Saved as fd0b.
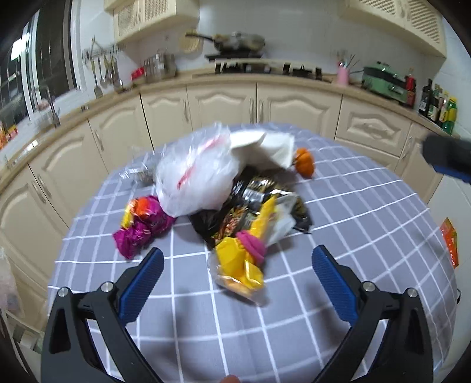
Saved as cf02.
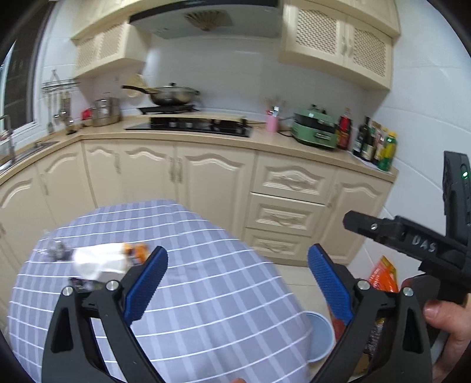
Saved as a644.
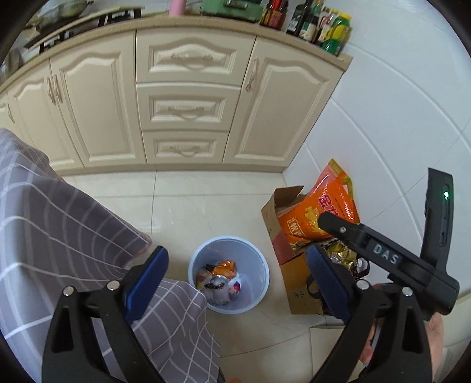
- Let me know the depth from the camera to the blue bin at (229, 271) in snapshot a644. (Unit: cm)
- 70.1 cm
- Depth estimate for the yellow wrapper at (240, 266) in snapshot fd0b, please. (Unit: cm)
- 12.2 cm
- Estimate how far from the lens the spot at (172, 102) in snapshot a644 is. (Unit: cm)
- 61.0 cm
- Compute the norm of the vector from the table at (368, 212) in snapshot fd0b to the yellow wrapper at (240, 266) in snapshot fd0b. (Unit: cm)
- 17.5 cm
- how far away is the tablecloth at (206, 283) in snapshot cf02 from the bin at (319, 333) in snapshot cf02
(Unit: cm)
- 72.3 cm
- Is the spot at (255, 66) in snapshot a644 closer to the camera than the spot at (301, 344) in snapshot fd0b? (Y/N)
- N
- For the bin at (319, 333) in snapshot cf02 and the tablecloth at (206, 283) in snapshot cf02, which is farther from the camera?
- the bin
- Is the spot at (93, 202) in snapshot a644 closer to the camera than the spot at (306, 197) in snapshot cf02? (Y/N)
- Y
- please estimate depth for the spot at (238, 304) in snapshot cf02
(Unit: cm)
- 23.5 cm
